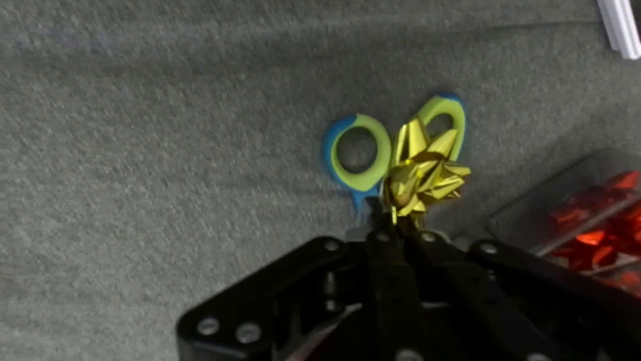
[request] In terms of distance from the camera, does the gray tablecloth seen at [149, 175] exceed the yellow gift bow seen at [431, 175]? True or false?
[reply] true
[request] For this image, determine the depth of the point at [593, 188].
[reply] 24.7 centimetres
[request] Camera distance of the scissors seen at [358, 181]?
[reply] 23.1 centimetres
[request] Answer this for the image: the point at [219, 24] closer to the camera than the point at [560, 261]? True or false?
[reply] true
